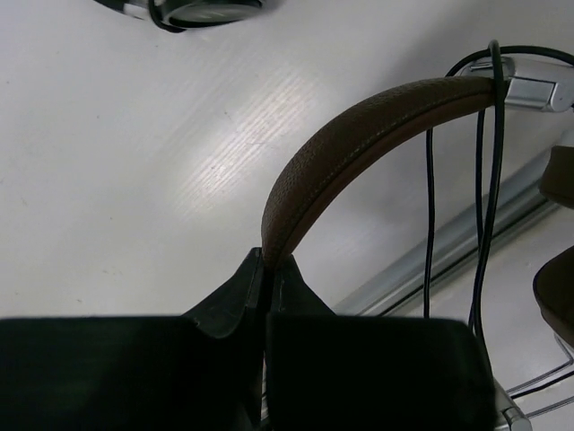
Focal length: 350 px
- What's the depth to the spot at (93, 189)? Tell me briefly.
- About 31.4 centimeters from the camera.
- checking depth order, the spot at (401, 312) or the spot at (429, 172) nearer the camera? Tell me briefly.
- That would be the spot at (429, 172).
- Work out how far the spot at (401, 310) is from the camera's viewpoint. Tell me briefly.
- Depth: 31.6 centimeters.
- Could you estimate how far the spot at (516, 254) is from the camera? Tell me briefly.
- Roughly 28.2 centimeters.
